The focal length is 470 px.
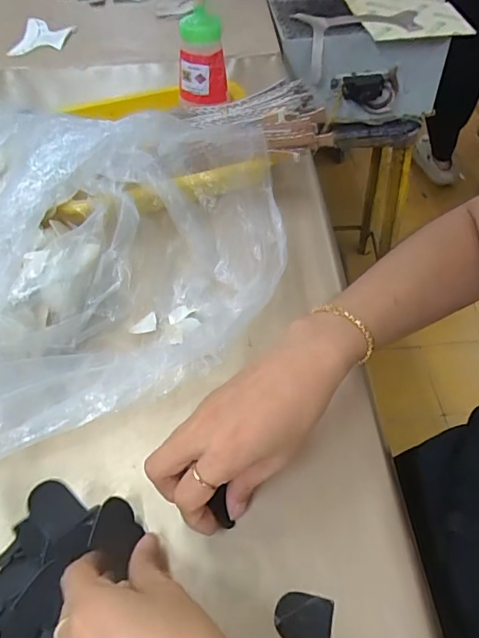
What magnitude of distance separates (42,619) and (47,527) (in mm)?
51

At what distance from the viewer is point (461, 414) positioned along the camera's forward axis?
3.610ft

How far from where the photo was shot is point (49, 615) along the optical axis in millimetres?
286

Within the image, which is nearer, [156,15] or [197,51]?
[197,51]

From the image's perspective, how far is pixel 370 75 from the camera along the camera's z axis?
84.2 cm

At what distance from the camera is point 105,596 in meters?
0.243

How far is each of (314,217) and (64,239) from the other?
0.818ft

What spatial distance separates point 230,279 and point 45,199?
19.2 cm

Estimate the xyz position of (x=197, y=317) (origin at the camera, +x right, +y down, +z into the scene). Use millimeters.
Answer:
(-37, -2, 419)

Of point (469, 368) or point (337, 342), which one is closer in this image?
point (337, 342)

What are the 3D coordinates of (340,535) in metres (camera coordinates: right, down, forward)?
(0.068, 0.144, 0.318)

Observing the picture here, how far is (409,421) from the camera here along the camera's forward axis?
3.551 feet

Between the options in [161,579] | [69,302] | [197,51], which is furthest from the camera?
[197,51]

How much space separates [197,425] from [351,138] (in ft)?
2.496

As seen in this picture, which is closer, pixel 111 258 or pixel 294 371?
pixel 294 371

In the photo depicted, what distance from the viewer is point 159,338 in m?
0.416

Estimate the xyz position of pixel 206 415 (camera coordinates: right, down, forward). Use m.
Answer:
(-0.021, 0.060, 0.299)

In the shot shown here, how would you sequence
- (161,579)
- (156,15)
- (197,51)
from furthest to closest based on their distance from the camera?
(156,15) > (197,51) > (161,579)

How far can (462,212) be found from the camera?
1.220 feet

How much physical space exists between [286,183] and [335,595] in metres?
0.404

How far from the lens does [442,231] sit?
1.209ft

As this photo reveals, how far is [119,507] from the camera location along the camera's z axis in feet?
1.055

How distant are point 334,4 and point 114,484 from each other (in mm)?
920
